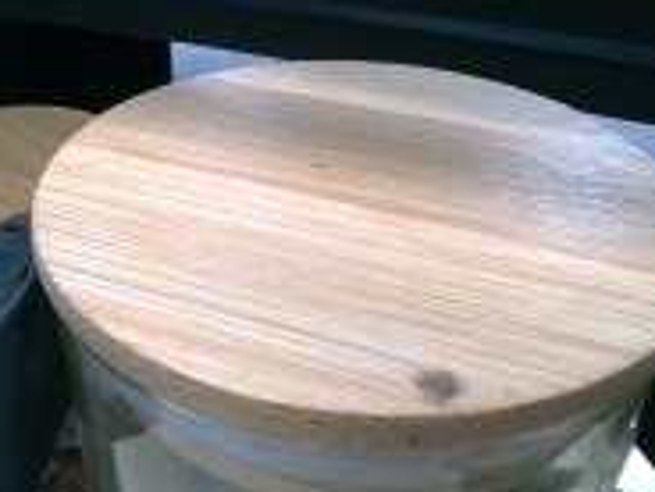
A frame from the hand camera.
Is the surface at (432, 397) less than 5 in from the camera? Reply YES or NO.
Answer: YES
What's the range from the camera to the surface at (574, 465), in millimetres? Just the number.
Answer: 62
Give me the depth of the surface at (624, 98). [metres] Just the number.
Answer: 0.211
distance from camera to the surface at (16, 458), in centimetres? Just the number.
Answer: 7.6
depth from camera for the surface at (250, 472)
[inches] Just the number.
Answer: 2.2
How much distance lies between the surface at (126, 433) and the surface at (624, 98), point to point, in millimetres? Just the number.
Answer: 185
